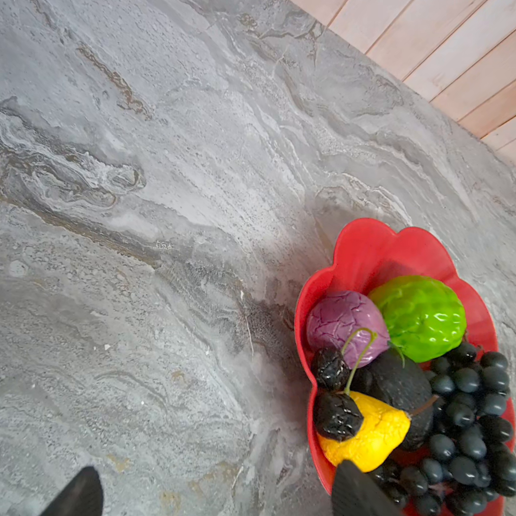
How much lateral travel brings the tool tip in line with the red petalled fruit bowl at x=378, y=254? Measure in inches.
Should be 6.0 in to the right.
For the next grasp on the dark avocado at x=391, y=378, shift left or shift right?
Right, as far as I can tell.
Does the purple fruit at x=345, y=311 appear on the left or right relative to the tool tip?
Right, that's it.
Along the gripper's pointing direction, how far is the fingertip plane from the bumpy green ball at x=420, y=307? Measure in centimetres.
Approx. 17.1 cm.
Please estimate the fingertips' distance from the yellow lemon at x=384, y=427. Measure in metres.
Around 0.175 m, I'd say.
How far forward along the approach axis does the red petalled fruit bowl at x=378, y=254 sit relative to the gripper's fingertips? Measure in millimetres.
About 223 mm, forward only.
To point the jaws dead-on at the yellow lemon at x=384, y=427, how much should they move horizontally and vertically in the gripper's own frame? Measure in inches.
Aligning the claw with the yellow lemon at x=384, y=427 in the gripper's own frame takes 4.5 in to the right and 3.5 in down.
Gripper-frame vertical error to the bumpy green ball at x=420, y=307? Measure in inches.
Shift 1.7 in down.
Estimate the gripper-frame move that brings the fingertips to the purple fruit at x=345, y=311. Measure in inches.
The fingertips will meet the purple fruit at x=345, y=311 after a gripper-frame move of 3.8 in to the right, 1.2 in down and 5.8 in forward.
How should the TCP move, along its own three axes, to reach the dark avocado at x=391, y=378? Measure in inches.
Move 5.3 in to the right, 3.1 in down and 5.2 in forward.
